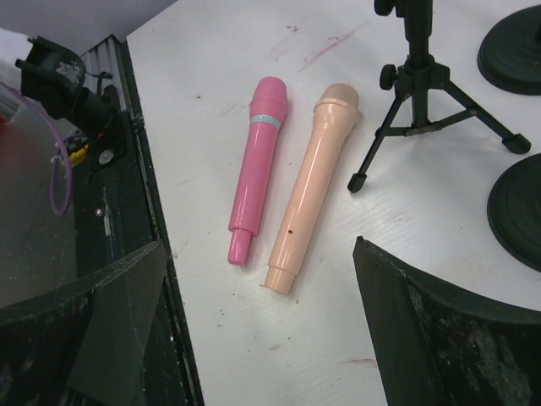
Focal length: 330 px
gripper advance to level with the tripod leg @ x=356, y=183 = 0.15 meters
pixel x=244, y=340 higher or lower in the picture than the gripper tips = lower
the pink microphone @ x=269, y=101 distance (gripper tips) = 0.29 meters
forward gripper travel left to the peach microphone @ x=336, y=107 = 0.22 meters
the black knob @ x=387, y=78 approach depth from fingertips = 0.19 meters
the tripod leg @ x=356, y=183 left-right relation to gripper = right
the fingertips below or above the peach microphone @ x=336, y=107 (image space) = below
